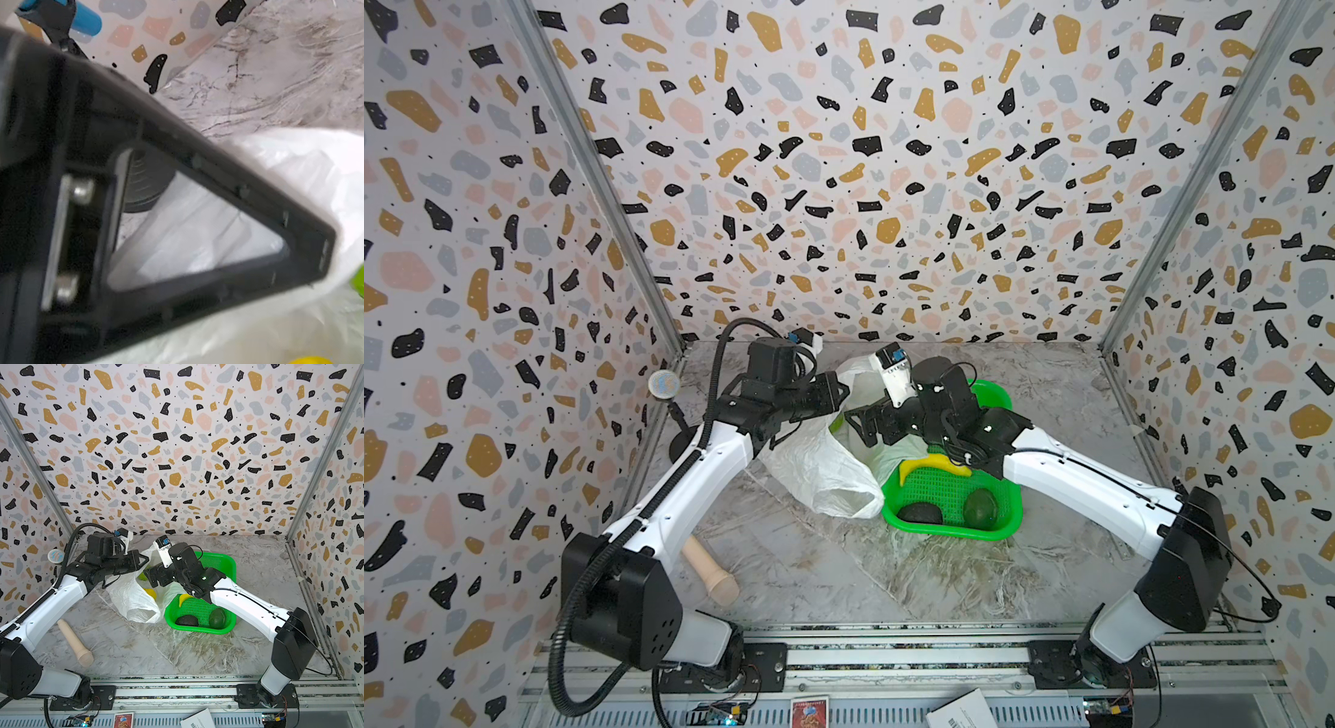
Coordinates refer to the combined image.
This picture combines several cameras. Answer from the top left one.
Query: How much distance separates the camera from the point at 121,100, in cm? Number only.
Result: 10.6
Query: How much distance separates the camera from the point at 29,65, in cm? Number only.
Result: 8.7
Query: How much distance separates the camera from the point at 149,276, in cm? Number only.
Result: 12.6
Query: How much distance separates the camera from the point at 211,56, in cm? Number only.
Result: 63.2
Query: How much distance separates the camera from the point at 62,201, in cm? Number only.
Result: 10.6
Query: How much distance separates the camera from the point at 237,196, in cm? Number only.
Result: 11.8
